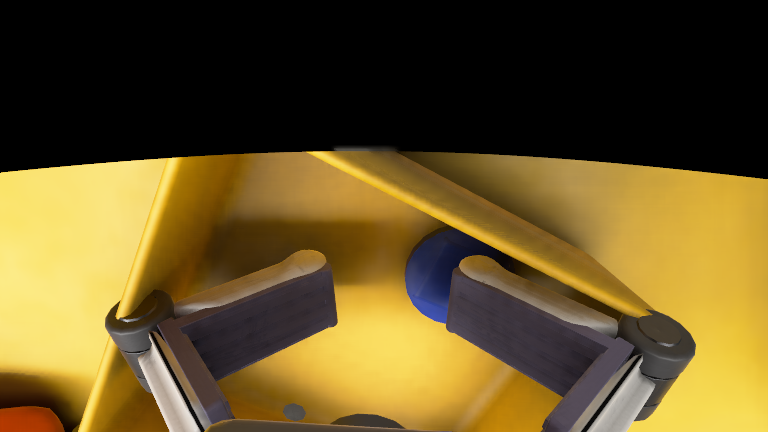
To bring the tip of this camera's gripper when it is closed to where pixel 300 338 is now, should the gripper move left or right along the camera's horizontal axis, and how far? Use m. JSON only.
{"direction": "left", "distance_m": 0.029}

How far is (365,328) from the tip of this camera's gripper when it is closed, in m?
0.036

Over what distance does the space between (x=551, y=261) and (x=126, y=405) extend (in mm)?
140

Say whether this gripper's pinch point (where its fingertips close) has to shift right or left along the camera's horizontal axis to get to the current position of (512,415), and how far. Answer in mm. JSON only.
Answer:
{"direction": "right", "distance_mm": 43}

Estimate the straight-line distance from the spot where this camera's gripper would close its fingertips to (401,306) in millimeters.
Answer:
25

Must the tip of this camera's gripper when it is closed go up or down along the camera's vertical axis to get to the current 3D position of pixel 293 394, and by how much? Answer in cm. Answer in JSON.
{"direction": "down", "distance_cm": 6.5}

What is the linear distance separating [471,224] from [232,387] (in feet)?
0.409

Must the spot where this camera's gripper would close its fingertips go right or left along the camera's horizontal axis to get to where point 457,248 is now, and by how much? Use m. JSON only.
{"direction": "right", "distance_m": 0.020}

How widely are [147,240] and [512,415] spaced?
0.130 metres

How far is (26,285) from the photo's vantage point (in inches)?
5.86

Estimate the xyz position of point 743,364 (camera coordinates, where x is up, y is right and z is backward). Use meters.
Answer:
(-0.058, 0.140, -0.143)

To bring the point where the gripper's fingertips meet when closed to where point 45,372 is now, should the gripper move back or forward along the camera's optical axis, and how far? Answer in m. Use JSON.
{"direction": "forward", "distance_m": 0.027}

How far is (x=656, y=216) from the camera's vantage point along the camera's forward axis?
0.126 metres

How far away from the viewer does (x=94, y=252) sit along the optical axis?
142mm

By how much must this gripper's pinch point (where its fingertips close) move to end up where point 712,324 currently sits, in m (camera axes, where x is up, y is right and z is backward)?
(-0.032, 0.119, -0.002)

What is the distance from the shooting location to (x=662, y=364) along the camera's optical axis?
0.262 feet

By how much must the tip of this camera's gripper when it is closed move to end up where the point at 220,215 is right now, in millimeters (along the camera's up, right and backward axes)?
(9, -58, 15)

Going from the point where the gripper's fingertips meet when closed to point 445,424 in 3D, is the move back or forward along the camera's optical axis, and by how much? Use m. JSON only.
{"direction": "forward", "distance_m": 0.019}

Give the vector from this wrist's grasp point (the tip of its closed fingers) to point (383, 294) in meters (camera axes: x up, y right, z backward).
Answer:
(-0.020, -0.004, 0.002)

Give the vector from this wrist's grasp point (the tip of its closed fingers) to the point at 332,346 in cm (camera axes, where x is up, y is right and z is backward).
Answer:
(-4.2, -2.4, -0.6)
